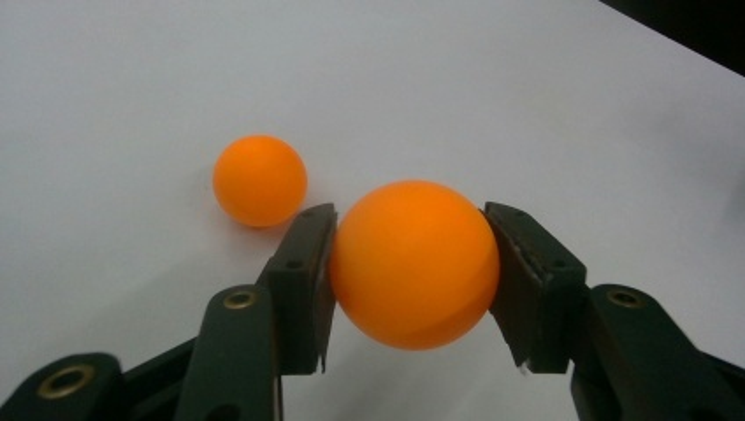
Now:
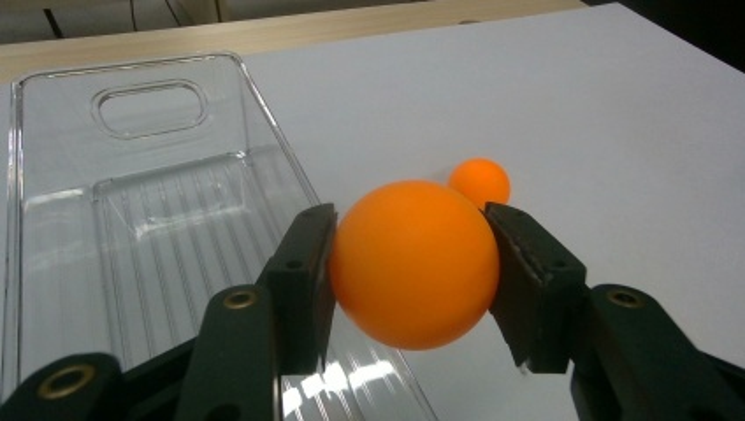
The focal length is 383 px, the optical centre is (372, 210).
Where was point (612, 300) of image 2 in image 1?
on the gripper
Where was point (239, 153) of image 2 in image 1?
out of view
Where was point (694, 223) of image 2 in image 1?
[567, 188]
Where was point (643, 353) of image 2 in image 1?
on the gripper
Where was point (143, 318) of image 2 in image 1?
out of view
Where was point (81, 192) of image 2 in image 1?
out of view
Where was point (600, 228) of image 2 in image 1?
hidden
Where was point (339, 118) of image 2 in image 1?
[83, 94]
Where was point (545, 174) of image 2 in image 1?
[385, 146]
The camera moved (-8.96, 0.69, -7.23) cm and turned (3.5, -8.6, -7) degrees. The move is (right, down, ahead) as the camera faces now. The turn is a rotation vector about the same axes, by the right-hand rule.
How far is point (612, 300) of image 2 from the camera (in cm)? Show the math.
In image 1: it moves with the camera, so can't triangulate
Depth: about 6.0 cm
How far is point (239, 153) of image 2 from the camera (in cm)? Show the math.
In image 1: out of view, so can't triangulate
Depth: about 26.0 cm
